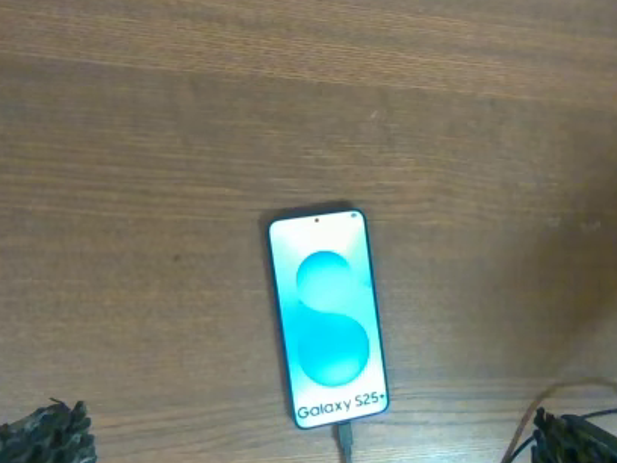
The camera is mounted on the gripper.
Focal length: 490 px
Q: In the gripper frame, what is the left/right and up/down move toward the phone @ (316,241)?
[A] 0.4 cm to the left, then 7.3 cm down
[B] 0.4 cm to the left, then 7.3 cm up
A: A
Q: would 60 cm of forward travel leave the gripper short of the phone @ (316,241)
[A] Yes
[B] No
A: B
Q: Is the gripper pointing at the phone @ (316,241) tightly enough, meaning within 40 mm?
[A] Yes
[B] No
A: B
